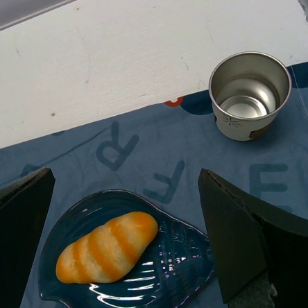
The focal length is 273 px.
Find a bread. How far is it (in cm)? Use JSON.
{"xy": [107, 246], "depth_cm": 29.4}
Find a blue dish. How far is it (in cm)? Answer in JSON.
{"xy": [189, 256], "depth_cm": 29.4}
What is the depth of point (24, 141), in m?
0.42
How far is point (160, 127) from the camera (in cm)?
36.5
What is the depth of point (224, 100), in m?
0.34
